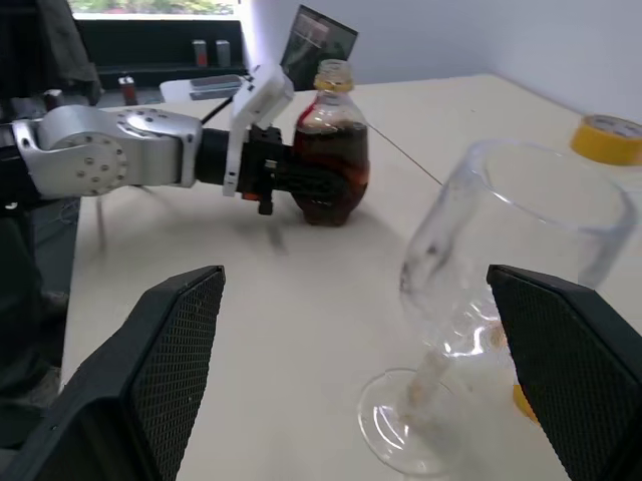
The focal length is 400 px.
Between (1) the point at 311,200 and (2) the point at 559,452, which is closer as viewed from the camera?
(2) the point at 559,452

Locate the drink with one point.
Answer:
(343,146)

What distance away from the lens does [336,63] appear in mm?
356

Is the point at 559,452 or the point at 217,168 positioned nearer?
the point at 559,452

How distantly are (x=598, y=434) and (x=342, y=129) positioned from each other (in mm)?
324

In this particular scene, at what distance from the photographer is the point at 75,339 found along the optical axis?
0.291 m

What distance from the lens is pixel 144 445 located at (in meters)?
0.060

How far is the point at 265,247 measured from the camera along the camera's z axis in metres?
0.381

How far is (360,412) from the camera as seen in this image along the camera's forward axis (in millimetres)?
257

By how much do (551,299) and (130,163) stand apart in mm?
332

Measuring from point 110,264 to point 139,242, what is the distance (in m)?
0.035

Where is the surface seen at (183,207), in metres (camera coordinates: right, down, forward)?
(-0.144, -0.038, 0.419)

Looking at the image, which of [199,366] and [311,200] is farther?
[311,200]

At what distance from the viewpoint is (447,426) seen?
0.835 feet

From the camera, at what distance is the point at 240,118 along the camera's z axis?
1.091ft

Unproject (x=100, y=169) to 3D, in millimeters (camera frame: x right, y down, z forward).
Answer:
(-176, -60, 315)

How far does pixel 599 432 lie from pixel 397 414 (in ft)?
0.690

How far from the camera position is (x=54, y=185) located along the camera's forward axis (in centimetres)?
30.5
